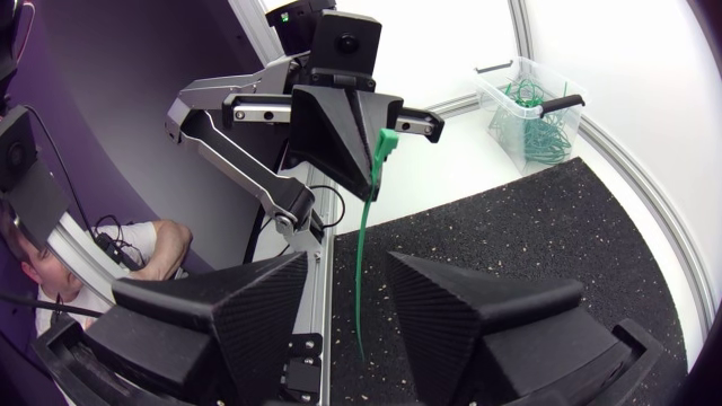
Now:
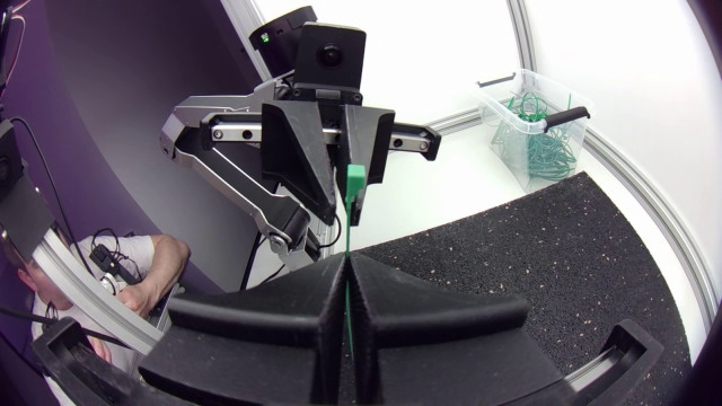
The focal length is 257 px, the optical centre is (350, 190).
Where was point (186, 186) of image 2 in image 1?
[184, 172]
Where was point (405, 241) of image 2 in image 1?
[406, 221]
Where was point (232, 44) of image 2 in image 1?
[230, 31]
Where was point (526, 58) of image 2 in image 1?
[523, 46]
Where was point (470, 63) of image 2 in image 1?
[469, 50]
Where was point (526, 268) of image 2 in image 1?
[523, 247]
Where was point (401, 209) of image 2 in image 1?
[401, 189]
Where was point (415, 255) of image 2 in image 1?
[416, 234]
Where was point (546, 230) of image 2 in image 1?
[542, 211]
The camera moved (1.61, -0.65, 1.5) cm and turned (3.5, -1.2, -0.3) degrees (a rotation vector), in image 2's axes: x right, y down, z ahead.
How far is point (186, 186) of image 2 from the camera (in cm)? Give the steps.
In image 1: (184, 172)
Lens distortion: too large to triangulate
Estimated depth ~ 132.8 cm
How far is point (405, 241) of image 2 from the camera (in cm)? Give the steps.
In image 1: (406, 221)
Lens distortion: small
Corrected for the turn = (406, 221) rotated by (-3.5, 1.2, 0.3) degrees = (412, 238)
Parallax in x = 412 - 405 = 7 px, too small to triangulate
Estimated depth ~ 47.3 cm
